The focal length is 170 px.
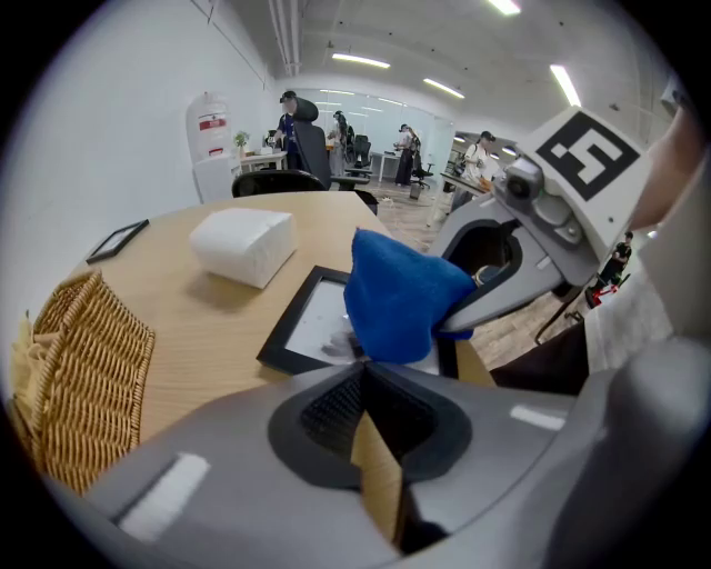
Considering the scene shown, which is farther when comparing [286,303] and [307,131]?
[307,131]

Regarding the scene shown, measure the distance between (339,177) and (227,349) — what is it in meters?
1.049

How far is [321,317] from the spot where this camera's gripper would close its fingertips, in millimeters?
57

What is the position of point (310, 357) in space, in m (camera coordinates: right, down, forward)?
(-0.034, 0.054, 0.115)

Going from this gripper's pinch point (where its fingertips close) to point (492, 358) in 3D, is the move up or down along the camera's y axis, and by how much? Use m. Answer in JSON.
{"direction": "down", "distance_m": 0.479}

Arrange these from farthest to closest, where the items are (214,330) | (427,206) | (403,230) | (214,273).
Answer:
(427,206) > (403,230) > (214,273) > (214,330)

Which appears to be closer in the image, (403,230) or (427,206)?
(403,230)

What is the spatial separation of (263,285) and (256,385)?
0.101 metres

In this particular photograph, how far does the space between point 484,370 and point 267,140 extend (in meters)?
4.014

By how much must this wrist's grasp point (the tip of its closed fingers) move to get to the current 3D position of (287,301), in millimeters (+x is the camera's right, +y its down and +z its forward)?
(-79, -35, 52)

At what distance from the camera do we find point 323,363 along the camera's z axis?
0.112 meters

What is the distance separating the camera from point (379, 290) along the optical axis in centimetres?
10.0

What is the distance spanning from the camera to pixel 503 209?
0.336 ft

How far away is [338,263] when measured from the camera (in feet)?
0.699

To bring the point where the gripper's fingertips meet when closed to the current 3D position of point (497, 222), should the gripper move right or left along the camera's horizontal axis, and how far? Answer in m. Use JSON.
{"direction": "right", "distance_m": 0.103}

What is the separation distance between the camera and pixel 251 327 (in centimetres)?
13.7

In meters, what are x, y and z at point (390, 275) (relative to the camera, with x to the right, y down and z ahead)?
(0.020, -0.005, 0.098)

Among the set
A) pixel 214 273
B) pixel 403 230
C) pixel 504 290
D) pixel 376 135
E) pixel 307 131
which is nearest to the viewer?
pixel 504 290

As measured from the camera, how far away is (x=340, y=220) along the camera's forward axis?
0.308 meters

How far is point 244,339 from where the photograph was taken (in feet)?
0.417

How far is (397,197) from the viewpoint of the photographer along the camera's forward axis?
310.9cm

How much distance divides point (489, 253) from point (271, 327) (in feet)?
0.703

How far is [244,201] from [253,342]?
1.329 ft

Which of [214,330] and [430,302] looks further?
[214,330]

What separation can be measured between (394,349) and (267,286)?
0.149 meters

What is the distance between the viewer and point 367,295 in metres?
0.104

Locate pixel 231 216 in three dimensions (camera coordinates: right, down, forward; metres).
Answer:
(-0.149, -0.081, 0.164)
